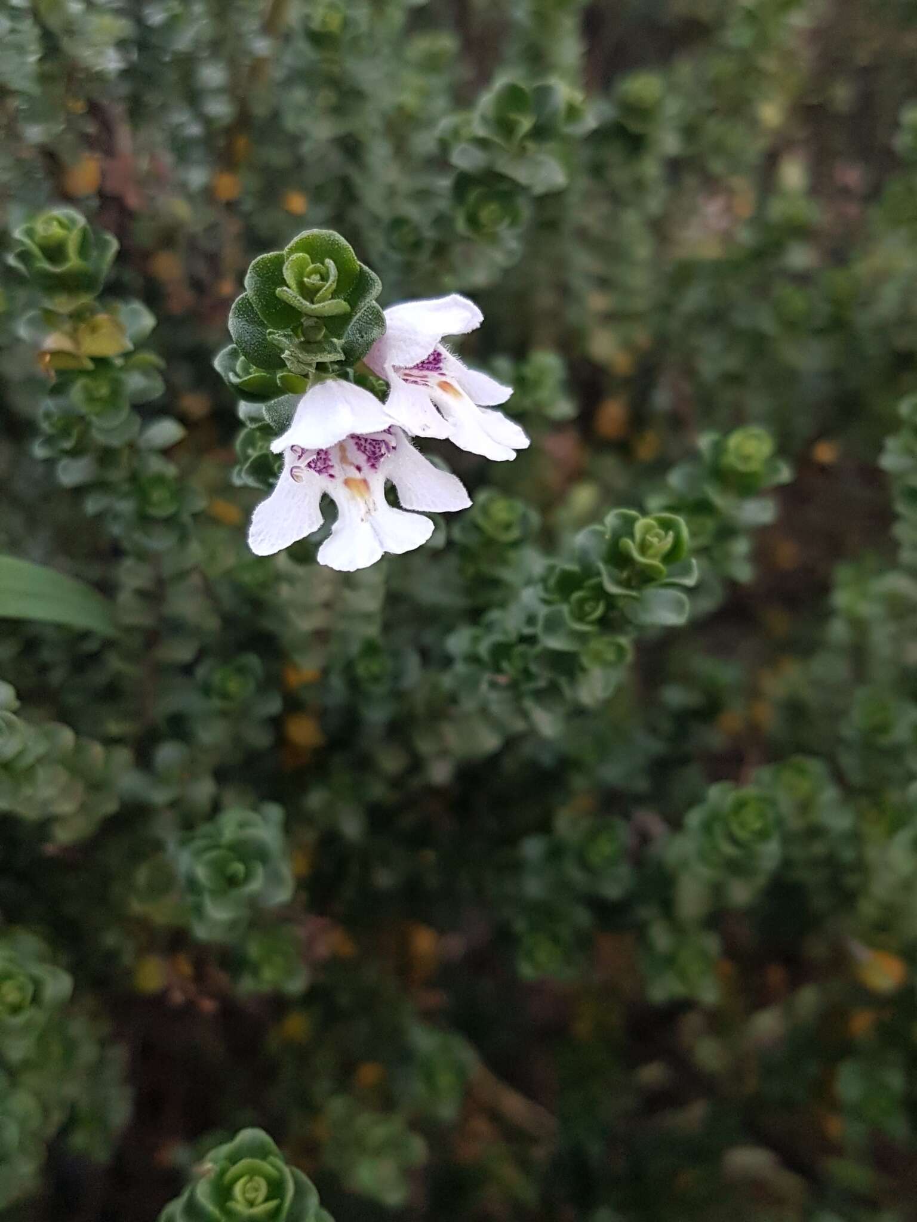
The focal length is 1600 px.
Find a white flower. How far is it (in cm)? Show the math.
Pixel: (353, 496)
Edge pixels: (256, 511), (461, 484)
Apparent size = √((461 − 256)² + (511 − 484)²) = 207 px
Actual size ≈ 1.8 cm
Depth = focal length × actual size / apparent size = 1600 × 1.8 / 207 = 13.9 cm
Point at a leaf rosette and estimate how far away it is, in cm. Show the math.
Pixel: (306, 308)
Edge pixels: (218, 367), (368, 268)
Apparent size = √((368 − 218)² + (367 − 268)²) = 180 px
Actual size ≈ 1.5 cm
Depth = focal length × actual size / apparent size = 1600 × 1.5 / 180 = 13.3 cm
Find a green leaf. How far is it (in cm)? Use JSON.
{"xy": [268, 289], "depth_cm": 13.3}
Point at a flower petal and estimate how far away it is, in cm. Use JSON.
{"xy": [332, 416], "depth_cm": 13.1}
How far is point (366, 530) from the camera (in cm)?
14.0
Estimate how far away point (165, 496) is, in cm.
18.4
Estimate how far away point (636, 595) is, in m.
0.163
